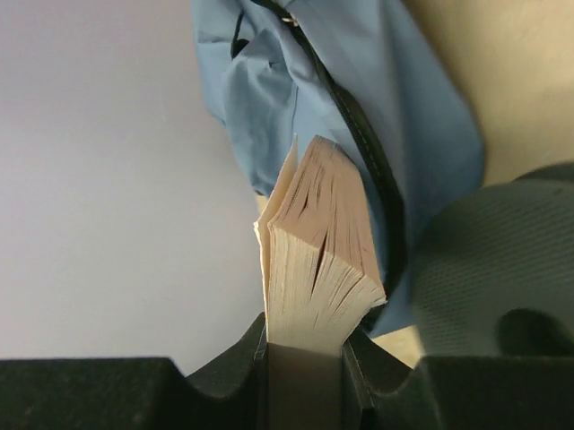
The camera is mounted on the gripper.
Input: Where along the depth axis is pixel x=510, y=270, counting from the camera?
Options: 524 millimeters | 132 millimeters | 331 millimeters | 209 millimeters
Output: 209 millimeters
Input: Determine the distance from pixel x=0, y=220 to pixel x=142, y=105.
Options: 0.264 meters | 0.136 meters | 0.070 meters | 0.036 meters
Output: 0.264 meters
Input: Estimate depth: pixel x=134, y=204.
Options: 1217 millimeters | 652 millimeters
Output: 652 millimeters
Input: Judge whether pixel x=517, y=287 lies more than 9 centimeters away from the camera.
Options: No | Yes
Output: Yes
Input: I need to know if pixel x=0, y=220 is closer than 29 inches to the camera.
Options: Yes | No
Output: Yes
